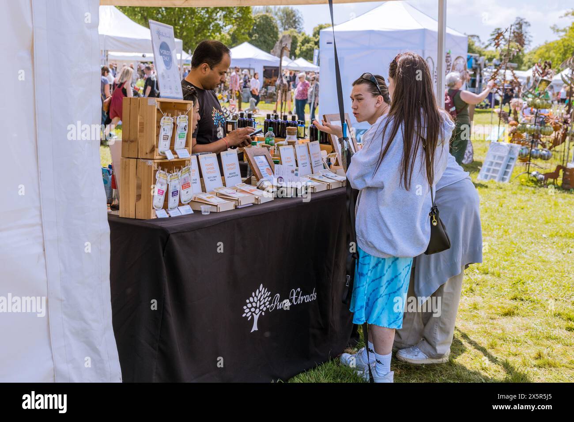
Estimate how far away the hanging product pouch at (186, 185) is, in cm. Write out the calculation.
Edge pixels: (185, 166), (186, 204)
True span ≈ 17.9 cm
Span in pixels = √((186 − 185)² + (204 − 166)²) = 38 px
Focal length ≈ 530 px
Depth = focal length × true span ÷ span in pixels = 530 × 17.9 ÷ 38 = 249.7 cm
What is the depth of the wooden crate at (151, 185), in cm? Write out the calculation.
Edge pixels: (119, 188), (191, 188)
True span ≈ 32.0 cm
Span in pixels = 191 − 119 = 72 px
Depth = focal length × true span ÷ span in pixels = 530 × 32.0 ÷ 72 = 235.6 cm
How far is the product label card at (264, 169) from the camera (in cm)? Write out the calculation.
Edge pixels: (260, 155), (267, 179)
True span ≈ 15.1 cm
Span in pixels = √((267 − 260)² + (179 − 155)²) = 25 px
Depth = focal length × true span ÷ span in pixels = 530 × 15.1 ÷ 25 = 320.1 cm
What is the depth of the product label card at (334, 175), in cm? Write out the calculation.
Edge pixels: (322, 171), (345, 180)
True span ≈ 16.2 cm
Span in pixels = √((345 − 322)² + (180 − 171)²) = 25 px
Depth = focal length × true span ÷ span in pixels = 530 × 16.2 ÷ 25 = 343.4 cm
